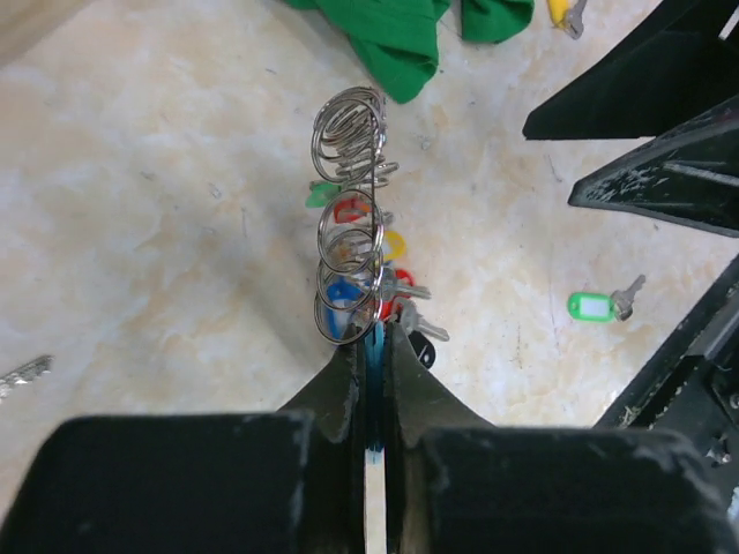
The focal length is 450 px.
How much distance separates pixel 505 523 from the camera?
0.03m

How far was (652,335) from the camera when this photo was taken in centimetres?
40.3

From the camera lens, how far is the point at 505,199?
1.171 ft

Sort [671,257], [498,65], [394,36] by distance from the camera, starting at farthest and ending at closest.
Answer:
[671,257] → [498,65] → [394,36]

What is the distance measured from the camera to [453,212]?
33.8 cm

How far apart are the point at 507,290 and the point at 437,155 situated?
0.382 ft

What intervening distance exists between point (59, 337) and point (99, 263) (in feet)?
0.14

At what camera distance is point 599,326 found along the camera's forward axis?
380 mm

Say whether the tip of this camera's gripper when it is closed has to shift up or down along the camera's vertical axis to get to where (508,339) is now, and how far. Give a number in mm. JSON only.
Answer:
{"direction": "down", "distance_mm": 28}

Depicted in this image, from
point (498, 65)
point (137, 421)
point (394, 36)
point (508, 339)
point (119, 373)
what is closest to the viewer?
point (137, 421)

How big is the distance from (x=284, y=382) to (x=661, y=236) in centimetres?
36.8

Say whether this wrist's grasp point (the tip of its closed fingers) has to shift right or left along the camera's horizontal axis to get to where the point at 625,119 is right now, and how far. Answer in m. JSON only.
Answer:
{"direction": "right", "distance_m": 0.123}

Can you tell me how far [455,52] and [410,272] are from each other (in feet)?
0.60

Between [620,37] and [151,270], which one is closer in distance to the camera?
[151,270]

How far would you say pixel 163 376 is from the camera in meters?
0.26

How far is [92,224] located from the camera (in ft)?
0.82

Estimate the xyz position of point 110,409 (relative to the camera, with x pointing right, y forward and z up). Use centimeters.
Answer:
(-14.5, 24.5, -7.2)

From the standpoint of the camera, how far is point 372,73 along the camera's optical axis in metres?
0.31

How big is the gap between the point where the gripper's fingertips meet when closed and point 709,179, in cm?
14.8

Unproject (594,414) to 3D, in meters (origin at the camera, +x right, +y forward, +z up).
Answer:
(0.180, 0.368, -0.113)

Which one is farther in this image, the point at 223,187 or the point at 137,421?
the point at 223,187

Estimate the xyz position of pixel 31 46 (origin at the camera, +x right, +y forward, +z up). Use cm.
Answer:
(-19.1, 24.8, 12.8)

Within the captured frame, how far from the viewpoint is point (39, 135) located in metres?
0.25

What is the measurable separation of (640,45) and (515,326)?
0.21 metres

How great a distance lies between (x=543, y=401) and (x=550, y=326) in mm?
59

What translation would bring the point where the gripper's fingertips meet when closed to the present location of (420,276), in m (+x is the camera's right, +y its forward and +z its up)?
(0.031, 0.174, 0.020)

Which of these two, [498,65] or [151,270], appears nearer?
[151,270]
